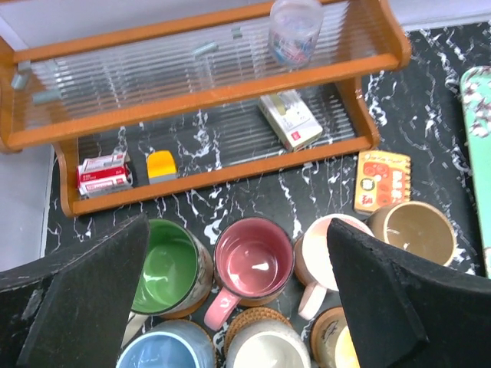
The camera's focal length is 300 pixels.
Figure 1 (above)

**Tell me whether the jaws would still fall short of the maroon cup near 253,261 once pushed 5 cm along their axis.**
Yes.

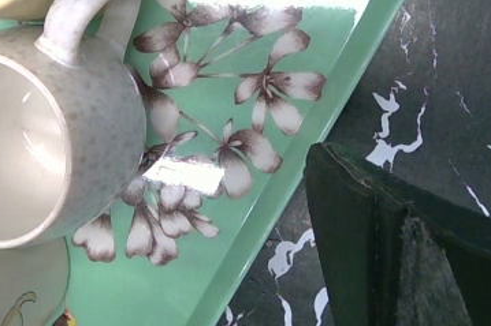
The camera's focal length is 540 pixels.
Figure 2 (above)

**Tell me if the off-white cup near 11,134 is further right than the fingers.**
No.

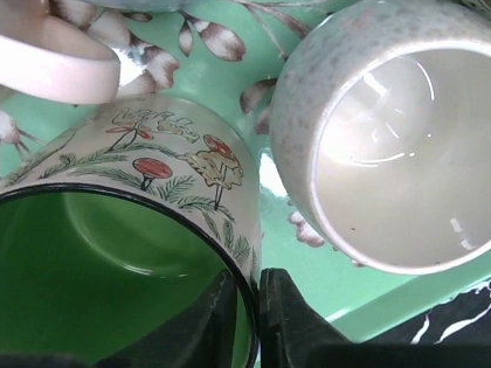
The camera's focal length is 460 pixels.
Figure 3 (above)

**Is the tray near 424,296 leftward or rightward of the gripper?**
My answer: right.

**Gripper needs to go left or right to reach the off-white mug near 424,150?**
Right, judging by the image.

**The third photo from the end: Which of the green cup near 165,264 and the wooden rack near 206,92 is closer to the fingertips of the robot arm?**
I'd say the wooden rack.

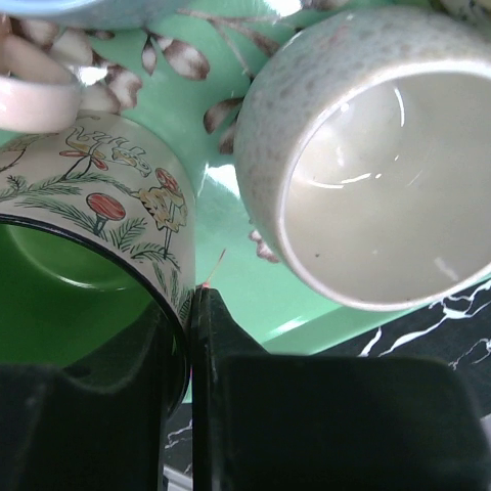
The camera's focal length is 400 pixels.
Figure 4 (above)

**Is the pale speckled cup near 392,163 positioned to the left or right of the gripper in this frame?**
Hmm, right.

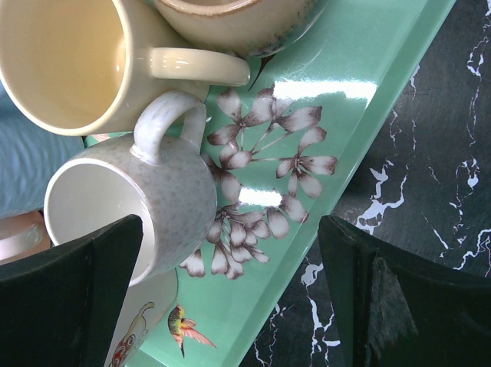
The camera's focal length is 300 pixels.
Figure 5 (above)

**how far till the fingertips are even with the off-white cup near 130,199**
Estimated 6.0 cm.

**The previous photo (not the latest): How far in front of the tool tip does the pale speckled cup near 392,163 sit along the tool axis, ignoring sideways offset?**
6.6 cm or so.

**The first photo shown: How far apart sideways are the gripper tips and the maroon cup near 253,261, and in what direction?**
2.0 cm to the right, approximately.

